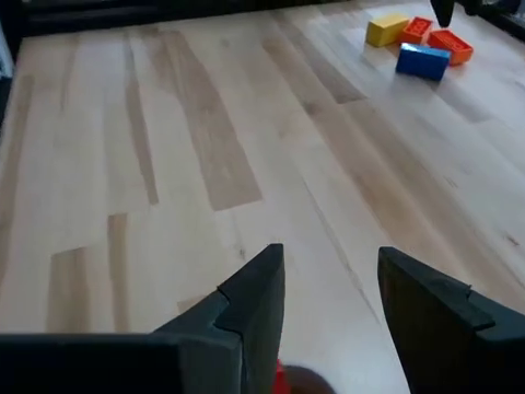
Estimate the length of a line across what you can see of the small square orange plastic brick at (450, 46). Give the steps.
True size ~ 6.6 cm
Edges: (434, 31), (467, 61)
Apparent size = sqrt((467 - 434)**2 + (61 - 31)**2) = 45 px
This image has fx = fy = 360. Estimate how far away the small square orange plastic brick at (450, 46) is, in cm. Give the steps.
Depth = focal length * true size / apparent size = 360 * 6.6 / 45 = 52.8 cm
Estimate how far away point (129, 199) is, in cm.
32.0
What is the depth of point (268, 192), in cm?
33.3
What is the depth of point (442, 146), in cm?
38.8
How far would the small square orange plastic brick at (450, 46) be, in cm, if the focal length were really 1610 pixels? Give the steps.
Depth = focal length * true size / apparent size = 1610 * 6.6 / 45 = 236.1 cm
